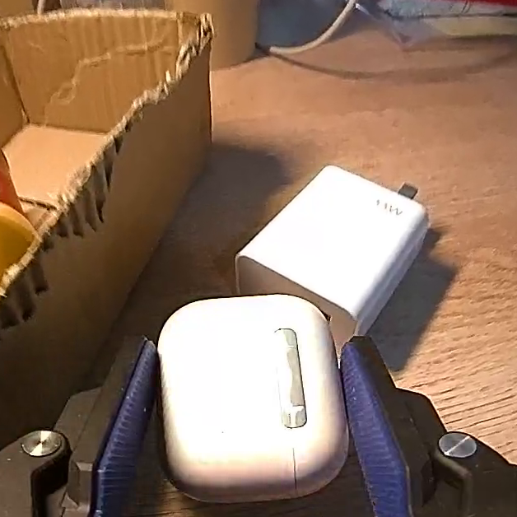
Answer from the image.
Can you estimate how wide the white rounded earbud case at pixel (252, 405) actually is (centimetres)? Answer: 4.0 centimetres.
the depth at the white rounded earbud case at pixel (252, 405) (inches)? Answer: 4.1 inches.
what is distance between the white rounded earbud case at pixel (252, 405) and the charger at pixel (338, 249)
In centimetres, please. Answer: 6.9 centimetres.
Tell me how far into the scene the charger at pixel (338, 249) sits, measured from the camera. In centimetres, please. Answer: 16.0 centimetres.
